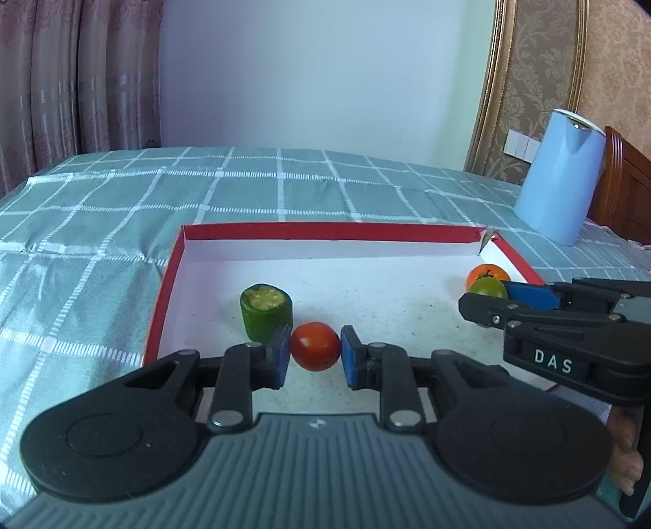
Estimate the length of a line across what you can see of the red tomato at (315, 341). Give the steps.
Real size ≈ 2.4 cm
Edges: (315, 321), (315, 371)
Apparent size = 371 - 321 = 50 px
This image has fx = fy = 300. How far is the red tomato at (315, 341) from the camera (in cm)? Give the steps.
Depth = focal length · real size / apparent size = 300 · 2.4 / 50 = 14.4 cm
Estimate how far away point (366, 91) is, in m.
0.940
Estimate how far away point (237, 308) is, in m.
0.209
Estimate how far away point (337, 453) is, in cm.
5.1
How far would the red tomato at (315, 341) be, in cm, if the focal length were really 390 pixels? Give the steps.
Depth = focal length · real size / apparent size = 390 · 2.4 / 50 = 18.7 cm
